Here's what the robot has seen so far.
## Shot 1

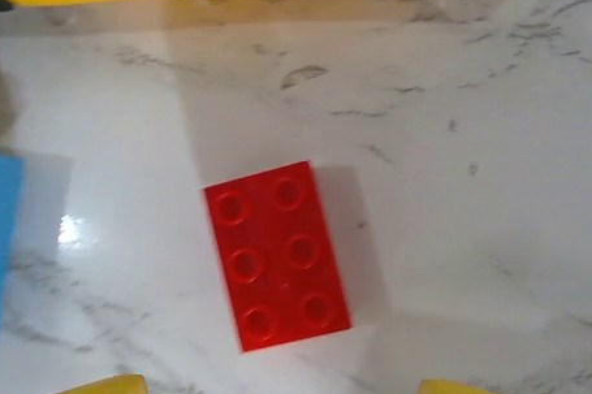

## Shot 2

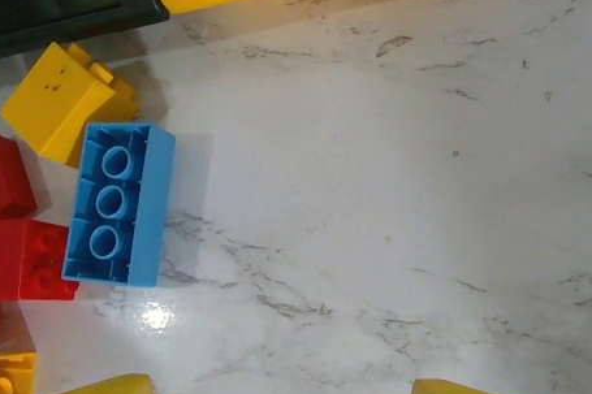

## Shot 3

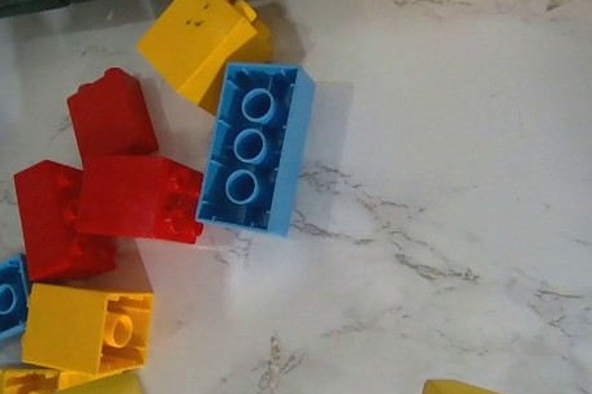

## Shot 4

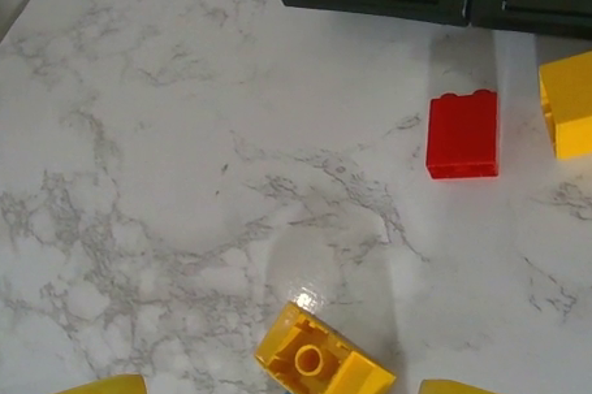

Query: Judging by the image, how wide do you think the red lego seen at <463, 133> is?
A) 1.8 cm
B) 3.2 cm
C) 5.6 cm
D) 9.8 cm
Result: B
